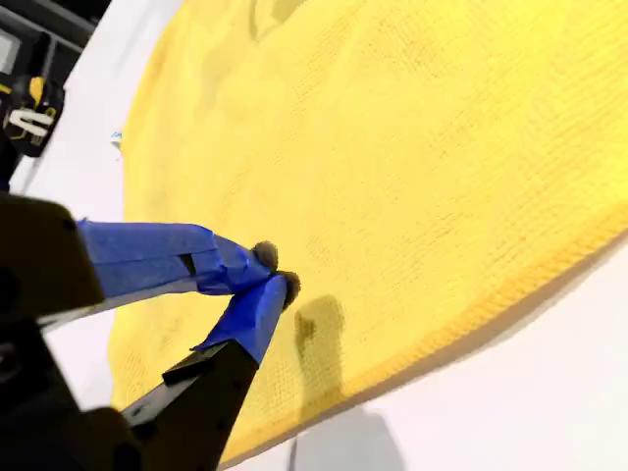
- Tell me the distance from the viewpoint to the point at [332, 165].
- Relative to the camera, the point at [332, 165] sits at a depth of 17 cm.
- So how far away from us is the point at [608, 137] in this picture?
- The z-distance from the camera to the point at [608, 137] is 10 cm.
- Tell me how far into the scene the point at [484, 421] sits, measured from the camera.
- The estimated depth of the point at [484, 421] from the camera is 11 cm.
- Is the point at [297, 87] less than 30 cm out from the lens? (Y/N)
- Y
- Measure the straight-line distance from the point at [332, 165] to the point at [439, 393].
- Straight-line distance, the point at [332, 165] to the point at [439, 393]: 9 cm.
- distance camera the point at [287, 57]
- The estimated depth of the point at [287, 57] from the camera is 21 cm.
